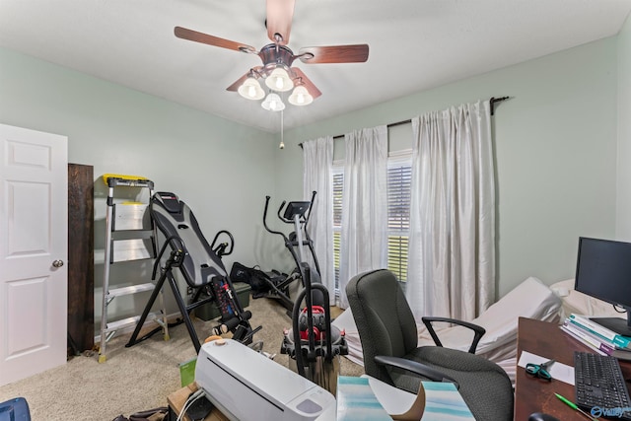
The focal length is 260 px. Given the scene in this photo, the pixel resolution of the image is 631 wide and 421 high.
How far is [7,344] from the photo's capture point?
76.2 inches

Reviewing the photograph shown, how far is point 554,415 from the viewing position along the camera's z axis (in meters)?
0.80

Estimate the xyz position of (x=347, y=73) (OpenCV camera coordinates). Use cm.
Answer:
(31, -131, 245)

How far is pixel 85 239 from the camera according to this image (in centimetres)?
241

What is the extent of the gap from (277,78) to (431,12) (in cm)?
111

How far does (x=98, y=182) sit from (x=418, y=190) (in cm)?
330

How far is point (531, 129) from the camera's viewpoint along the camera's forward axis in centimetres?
226

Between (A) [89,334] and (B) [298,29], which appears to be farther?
(A) [89,334]

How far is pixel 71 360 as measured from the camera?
221cm

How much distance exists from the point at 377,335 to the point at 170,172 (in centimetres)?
297

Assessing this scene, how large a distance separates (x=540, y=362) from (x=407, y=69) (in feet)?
7.74

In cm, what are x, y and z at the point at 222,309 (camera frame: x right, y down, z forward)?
(-83, 88, 229)

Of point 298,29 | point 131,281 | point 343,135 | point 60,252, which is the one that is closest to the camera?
point 298,29

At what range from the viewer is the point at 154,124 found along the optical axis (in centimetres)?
297

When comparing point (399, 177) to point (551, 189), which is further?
point (399, 177)

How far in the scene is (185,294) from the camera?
3230 millimetres

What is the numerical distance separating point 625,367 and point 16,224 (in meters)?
3.71

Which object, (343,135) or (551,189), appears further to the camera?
(343,135)

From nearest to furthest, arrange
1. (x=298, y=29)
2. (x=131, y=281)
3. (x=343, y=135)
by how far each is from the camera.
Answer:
(x=298, y=29) → (x=131, y=281) → (x=343, y=135)

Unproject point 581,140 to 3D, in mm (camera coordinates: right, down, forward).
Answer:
(2125, -560, 2061)

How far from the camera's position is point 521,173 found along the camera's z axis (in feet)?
7.58

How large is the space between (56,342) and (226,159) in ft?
8.35

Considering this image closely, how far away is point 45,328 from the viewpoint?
6.86 feet
